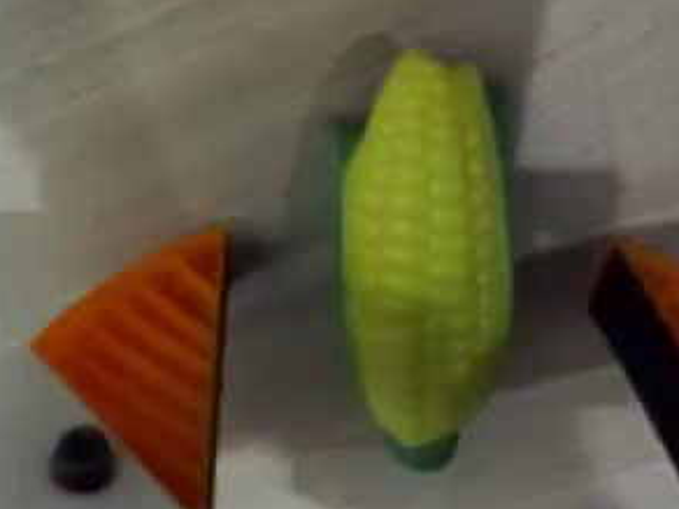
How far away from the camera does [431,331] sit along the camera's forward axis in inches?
6.25

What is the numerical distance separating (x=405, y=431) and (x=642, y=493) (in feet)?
0.257

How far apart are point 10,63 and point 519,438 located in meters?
0.148

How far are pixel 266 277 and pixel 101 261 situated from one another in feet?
0.119

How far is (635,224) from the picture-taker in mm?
198

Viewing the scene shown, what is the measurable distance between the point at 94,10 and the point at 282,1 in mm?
36

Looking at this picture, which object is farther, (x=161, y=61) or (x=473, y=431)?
(x=473, y=431)

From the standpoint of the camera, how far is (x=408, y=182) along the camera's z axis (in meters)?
0.152

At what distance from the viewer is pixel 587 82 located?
184 mm

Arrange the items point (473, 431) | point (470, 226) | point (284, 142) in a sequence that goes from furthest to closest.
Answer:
point (473, 431)
point (284, 142)
point (470, 226)

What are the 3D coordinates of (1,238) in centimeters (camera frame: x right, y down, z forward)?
(-7.2, -0.4, 17.3)

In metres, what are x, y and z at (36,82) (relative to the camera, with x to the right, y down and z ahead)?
(-0.060, -0.034, 0.162)

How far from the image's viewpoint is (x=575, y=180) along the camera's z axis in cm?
19.2

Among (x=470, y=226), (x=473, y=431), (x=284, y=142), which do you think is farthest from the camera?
(x=473, y=431)

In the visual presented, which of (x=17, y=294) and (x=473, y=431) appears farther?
(x=473, y=431)

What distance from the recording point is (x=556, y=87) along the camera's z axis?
0.184 metres

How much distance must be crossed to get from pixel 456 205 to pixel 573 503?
0.111 m

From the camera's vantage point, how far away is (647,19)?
18.2 centimetres

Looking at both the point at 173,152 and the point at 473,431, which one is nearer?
the point at 173,152

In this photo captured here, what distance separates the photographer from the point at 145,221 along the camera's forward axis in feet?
0.581

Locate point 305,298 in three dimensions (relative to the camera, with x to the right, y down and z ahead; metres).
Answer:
(-0.008, 0.010, 0.190)

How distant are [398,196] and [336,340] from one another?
5.4cm

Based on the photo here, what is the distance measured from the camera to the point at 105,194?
173 mm
